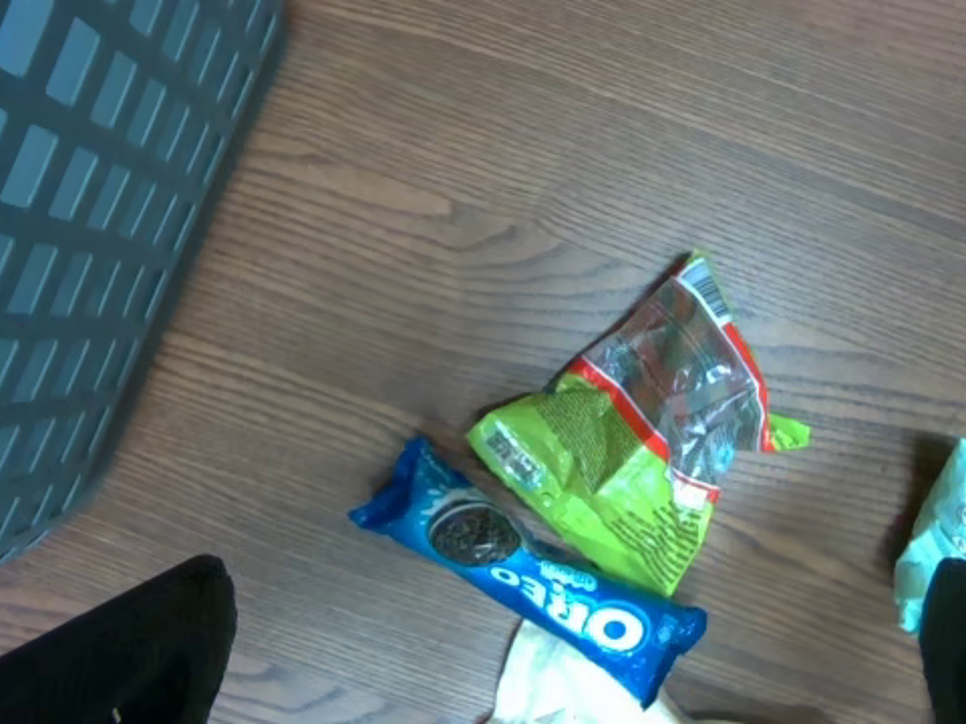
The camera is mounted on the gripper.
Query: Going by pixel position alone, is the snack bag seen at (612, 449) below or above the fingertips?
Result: The snack bag seen at (612, 449) appears above the fingertips in the image.
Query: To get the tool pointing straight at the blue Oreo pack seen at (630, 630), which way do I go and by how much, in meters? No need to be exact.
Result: You point straight at the blue Oreo pack after moving 0.03 metres to the right and 0.20 metres down.
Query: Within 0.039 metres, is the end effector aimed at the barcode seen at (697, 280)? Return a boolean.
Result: False
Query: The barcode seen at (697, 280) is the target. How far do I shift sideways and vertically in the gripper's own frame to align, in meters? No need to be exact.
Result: To center the barcode seen at (697, 280) on the tool axis, the gripper moves 0.07 metres to the right and 0.04 metres down.
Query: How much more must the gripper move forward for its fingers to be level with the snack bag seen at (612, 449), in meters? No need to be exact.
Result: Projected onto the approach axis, the distance from the fingertips to the snack bag seen at (612, 449) comes to 0.22 metres.
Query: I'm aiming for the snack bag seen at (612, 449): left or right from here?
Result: The snack bag seen at (612, 449) is positioned to the gripper's right.
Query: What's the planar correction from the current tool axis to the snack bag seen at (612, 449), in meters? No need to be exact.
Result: The sideways and vertical offset from the gripper's axis to the snack bag seen at (612, 449) is 0.02 metres to the right and 0.12 metres down.
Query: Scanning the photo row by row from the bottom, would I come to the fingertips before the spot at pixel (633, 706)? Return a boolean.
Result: False.
